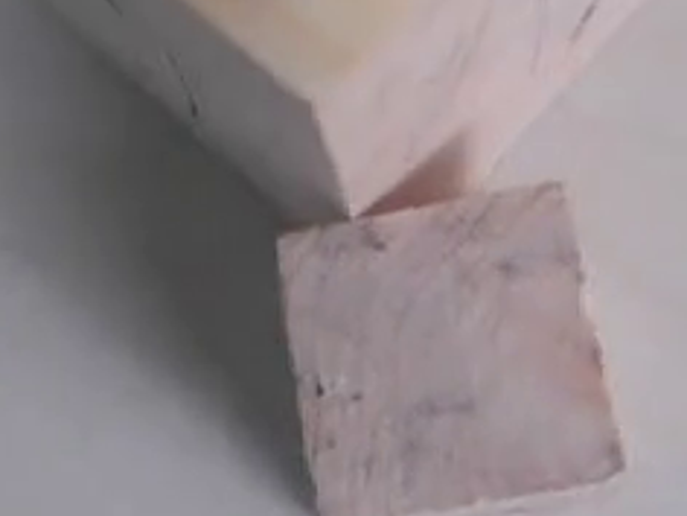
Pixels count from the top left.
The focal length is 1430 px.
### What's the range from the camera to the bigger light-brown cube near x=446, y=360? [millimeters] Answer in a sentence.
It's 178 millimeters away.

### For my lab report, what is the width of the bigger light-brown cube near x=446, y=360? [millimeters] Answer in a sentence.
That'd be about 37 millimeters.

